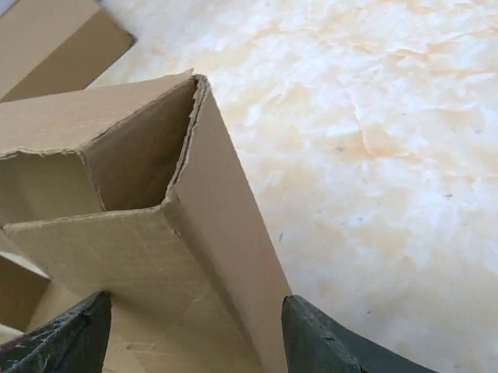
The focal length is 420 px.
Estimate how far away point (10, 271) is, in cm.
37.1
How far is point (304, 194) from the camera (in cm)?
31.3
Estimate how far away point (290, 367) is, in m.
0.137
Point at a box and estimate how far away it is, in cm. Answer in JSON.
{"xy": [118, 188], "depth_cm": 12.7}
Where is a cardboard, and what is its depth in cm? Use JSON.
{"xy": [56, 39], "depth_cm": 52.6}
